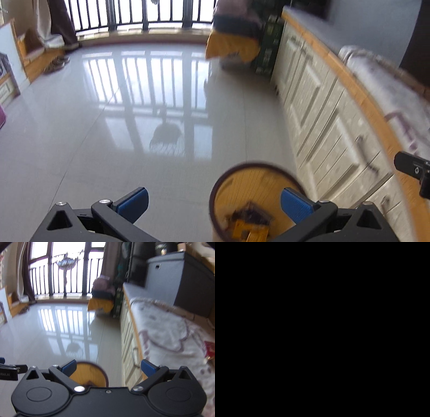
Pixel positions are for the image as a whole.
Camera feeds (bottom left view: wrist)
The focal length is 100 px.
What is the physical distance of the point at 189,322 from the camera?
38.7 centimetres

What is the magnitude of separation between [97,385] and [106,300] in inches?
41.94

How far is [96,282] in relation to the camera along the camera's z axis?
3.933 feet

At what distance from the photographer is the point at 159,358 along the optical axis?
190 mm

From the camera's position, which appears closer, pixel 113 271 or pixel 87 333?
pixel 87 333

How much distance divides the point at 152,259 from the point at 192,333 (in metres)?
0.827

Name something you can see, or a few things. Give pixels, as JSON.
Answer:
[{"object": "small red packet", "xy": [209, 350]}]

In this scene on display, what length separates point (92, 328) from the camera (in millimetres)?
1231

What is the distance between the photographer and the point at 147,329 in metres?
0.272

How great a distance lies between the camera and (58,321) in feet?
4.261

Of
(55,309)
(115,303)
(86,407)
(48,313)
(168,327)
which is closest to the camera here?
(86,407)

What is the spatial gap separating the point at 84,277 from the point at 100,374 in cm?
183.3

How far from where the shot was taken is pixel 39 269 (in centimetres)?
147.8

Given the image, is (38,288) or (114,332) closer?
(114,332)

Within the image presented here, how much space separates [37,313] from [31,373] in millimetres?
1974

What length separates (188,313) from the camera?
0.440 meters

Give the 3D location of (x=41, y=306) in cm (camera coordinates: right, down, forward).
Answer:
(-146.7, -60.4, 170.6)

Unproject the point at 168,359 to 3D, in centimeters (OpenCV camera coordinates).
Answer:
(12.7, 5.2, 18.8)
